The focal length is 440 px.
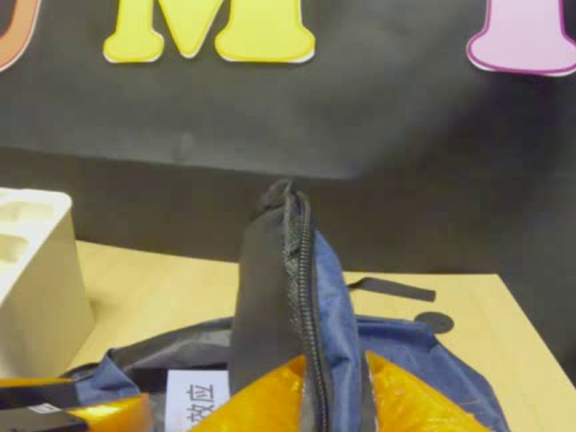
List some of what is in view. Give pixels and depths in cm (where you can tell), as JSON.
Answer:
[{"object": "schoolbag", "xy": [448, 359]}, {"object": "book", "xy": [195, 399]}, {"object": "tabletop", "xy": [502, 344], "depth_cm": 48.7}, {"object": "bookshelf", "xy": [8, 279], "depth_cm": 31.9}]

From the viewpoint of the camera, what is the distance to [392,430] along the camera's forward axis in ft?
0.304

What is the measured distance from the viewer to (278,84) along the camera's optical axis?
22.91 inches

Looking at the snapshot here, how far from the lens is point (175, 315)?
55.5 centimetres

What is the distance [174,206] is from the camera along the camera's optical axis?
0.678m

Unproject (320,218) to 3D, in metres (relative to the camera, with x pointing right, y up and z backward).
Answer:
(0.048, -0.002, -0.641)

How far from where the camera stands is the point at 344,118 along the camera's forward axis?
22.64 inches

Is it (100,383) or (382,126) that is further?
(382,126)

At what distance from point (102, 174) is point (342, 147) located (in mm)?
400

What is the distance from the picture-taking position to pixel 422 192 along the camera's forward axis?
59.7 centimetres

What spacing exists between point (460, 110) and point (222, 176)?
0.354m

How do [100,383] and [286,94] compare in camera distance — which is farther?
[286,94]

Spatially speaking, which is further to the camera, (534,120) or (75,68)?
(75,68)

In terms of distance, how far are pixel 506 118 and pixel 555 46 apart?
135 mm

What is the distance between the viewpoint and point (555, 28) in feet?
1.461

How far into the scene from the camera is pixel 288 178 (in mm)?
618

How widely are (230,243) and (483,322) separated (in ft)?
1.317

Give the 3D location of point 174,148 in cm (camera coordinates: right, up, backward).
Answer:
(-17.4, 11.5, -64.3)
